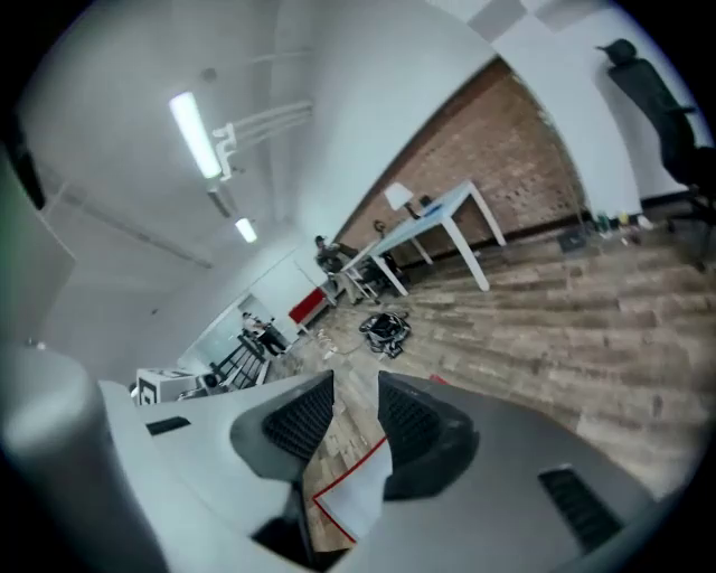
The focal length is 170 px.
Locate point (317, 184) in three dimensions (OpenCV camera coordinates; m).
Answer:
(-0.750, -2.036, 2.868)

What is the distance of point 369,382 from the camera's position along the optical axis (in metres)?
1.364

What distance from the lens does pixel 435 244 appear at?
220.8 cm

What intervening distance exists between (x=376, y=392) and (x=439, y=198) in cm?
200.4

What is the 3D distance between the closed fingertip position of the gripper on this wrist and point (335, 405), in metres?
1.630

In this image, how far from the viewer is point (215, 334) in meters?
4.441

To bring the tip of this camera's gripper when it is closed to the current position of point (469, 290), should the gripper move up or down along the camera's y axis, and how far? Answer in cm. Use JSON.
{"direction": "up", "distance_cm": 5.8}

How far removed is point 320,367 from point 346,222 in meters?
2.672

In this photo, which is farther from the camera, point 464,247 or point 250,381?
point 250,381

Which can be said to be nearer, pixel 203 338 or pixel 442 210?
pixel 442 210

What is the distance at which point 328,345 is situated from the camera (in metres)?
2.749

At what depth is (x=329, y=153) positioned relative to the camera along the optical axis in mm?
2103

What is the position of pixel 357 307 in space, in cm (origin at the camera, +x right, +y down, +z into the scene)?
(1.6, 32.0, 331.1)

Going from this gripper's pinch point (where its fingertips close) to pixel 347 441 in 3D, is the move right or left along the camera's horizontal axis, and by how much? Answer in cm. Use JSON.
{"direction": "left", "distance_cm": 5.8}

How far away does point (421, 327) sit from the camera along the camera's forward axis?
148.8 cm

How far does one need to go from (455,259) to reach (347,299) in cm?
294.5

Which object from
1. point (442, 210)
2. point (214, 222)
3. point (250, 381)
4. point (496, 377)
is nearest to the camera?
point (496, 377)

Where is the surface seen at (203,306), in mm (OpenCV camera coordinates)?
(-4611, 452, 4047)

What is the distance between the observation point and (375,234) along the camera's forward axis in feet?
9.943

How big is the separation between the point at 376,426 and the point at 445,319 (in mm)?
991

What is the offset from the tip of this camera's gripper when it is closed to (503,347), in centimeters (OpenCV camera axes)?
(85.5, 27.2, 65.9)

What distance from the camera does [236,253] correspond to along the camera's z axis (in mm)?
4428

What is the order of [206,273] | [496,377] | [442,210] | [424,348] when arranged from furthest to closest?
[206,273] → [424,348] → [442,210] → [496,377]

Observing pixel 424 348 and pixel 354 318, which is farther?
pixel 354 318

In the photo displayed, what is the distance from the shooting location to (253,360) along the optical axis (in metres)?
4.371

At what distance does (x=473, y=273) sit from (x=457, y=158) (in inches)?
44.65

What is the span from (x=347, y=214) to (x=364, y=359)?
8.255 feet
